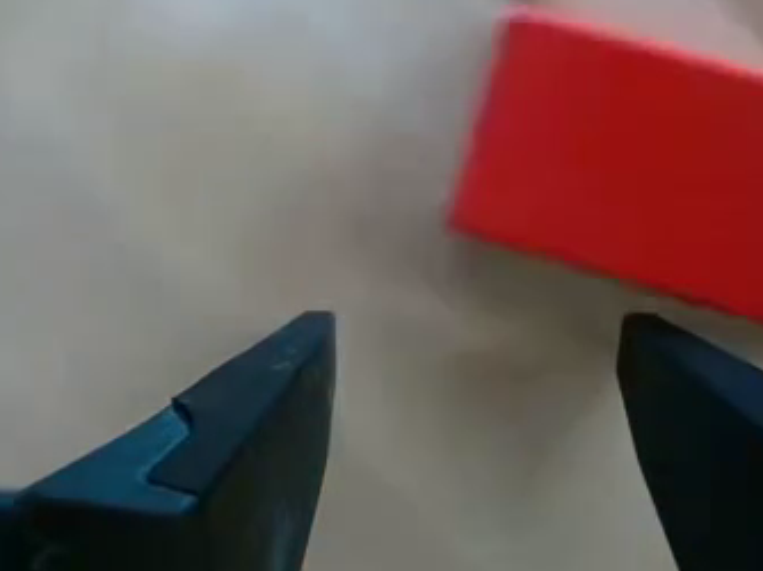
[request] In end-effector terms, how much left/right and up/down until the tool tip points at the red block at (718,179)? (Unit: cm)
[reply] 2.6 to the right and 3.0 up
